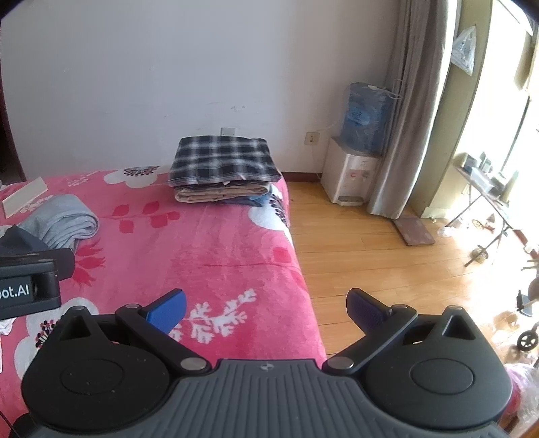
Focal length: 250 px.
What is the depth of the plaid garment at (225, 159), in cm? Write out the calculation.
Actual size ≈ 23.1 cm
Endpoints: (173, 162), (271, 157)
Size in pixels = sqrt((271 - 173)^2 + (162 - 157)^2) = 98 px
Distance from the camera = focal length * actual size / size in pixels = 250 * 23.1 / 98 = 58.9 cm
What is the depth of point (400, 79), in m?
0.950
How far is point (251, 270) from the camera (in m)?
0.442
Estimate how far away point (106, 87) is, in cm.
97.7
